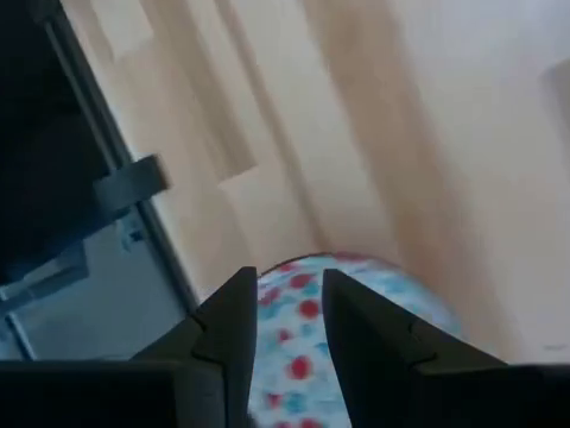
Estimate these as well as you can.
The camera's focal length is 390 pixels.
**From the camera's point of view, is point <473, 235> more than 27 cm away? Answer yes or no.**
no

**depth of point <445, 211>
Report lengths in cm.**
It's about 21.7 cm away.

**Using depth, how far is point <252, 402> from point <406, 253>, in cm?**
12.4 cm

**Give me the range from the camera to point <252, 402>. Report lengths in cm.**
The depth is 22.3 cm.

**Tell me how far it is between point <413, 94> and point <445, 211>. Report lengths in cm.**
Estimated: 6.5 cm.

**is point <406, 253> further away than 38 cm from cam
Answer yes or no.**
no

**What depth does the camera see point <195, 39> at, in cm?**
It's about 22.9 cm away.

